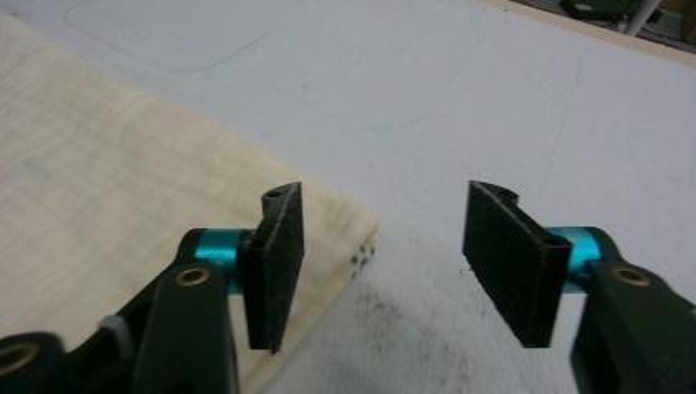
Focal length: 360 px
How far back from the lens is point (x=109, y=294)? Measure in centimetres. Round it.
13 centimetres
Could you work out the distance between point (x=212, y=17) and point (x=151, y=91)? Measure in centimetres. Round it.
9 centimetres
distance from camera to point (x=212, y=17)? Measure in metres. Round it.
0.27 metres
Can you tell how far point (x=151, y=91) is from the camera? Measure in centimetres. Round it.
21 centimetres
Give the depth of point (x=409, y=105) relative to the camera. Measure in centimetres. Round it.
21 centimetres
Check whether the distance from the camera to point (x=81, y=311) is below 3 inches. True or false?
false
